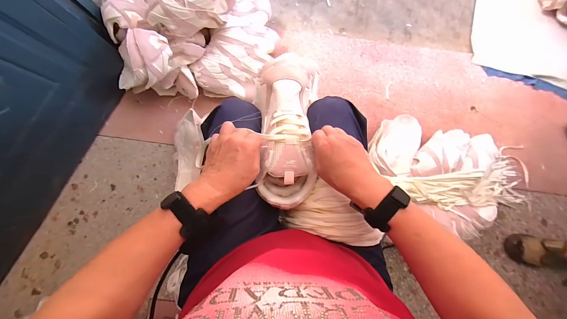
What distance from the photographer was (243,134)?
0.35 metres

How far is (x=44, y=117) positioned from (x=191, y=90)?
0.40 meters

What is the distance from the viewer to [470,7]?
96.5cm

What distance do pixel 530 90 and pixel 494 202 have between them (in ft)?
1.52

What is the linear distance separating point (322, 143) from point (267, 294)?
0.21 metres

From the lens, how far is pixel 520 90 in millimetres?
933

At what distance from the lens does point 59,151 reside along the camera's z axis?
766 millimetres

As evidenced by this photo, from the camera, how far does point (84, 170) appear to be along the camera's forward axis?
2.827ft

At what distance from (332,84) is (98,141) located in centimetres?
87.9

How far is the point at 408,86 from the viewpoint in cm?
92.1

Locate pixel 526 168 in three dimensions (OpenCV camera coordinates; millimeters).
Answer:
(893, 32, 886)

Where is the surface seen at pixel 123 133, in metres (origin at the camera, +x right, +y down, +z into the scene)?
(-0.576, -0.094, 0.871)

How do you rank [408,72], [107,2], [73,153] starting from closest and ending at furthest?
[107,2], [73,153], [408,72]

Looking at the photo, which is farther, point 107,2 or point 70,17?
point 107,2

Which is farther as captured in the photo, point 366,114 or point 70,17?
point 366,114

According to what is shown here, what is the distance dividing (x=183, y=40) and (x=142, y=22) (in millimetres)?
116

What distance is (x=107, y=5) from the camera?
68.2 centimetres

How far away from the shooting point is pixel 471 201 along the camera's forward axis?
30.55 inches

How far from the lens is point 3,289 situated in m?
0.81

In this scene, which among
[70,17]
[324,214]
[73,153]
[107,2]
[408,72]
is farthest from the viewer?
[408,72]

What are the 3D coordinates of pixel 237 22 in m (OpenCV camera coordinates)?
(-0.152, -0.453, 0.799)

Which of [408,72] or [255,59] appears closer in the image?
[255,59]

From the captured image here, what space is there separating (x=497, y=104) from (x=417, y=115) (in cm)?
34.0
